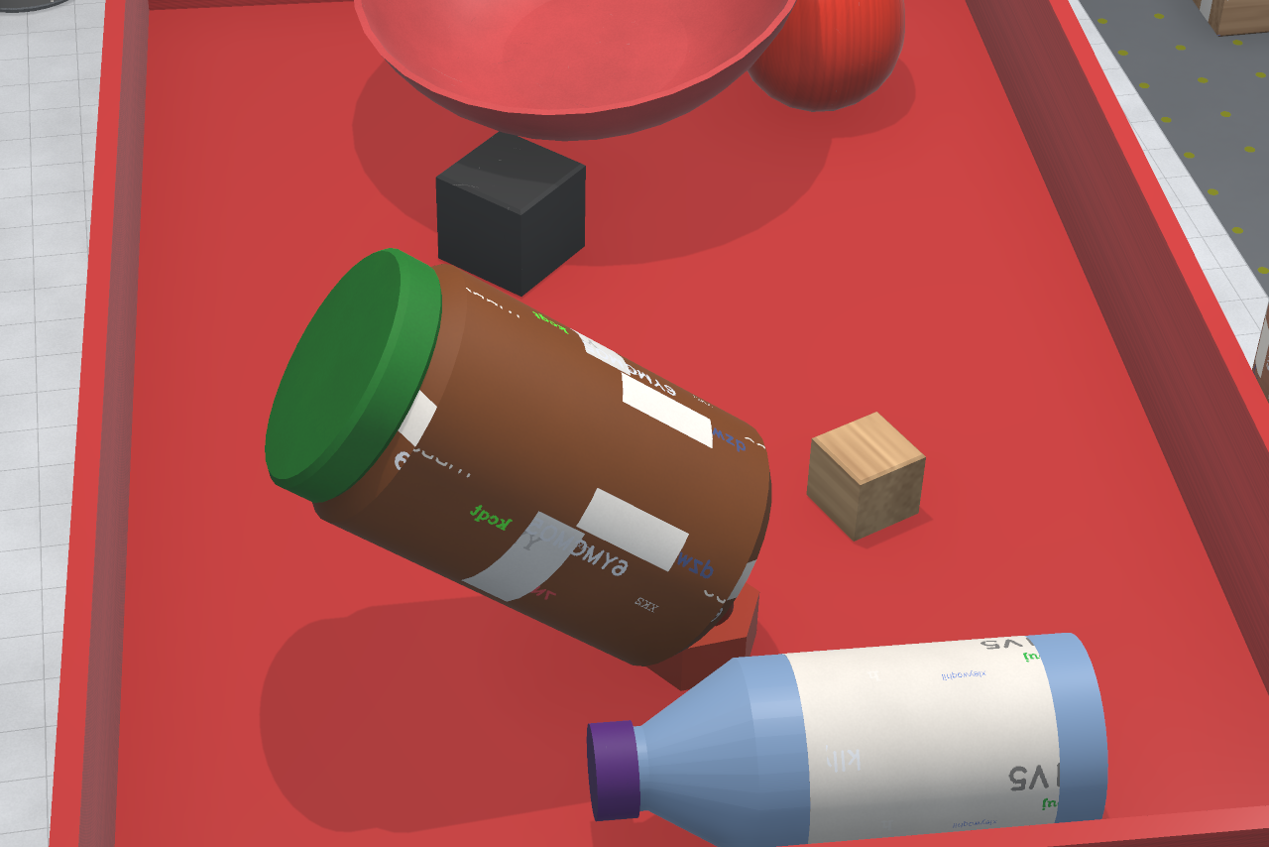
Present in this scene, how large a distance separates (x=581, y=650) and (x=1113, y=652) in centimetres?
18.3

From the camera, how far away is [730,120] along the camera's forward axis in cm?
109.6

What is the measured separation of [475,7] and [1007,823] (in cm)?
47.5

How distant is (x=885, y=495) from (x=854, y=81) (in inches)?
9.83

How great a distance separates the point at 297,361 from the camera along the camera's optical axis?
779mm

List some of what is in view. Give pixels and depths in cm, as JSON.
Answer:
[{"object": "jar", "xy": [519, 458], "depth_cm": 73.5}, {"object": "bottle", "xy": [866, 745], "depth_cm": 74.0}]

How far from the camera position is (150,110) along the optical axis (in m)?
1.09

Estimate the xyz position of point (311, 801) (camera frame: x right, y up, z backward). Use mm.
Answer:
(-103, -121, -792)

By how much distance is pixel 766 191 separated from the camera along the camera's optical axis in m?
1.05

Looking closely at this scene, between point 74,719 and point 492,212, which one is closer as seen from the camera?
point 74,719

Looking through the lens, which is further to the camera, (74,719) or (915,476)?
(915,476)

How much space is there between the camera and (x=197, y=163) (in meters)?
1.06

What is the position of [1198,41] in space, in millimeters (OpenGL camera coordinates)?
(525, 356, -2308)

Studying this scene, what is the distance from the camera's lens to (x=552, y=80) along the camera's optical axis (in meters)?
1.04

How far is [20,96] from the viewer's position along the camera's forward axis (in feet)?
3.62

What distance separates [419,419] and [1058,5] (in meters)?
0.43

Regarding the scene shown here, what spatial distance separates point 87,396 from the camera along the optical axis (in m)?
0.83

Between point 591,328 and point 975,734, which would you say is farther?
point 591,328
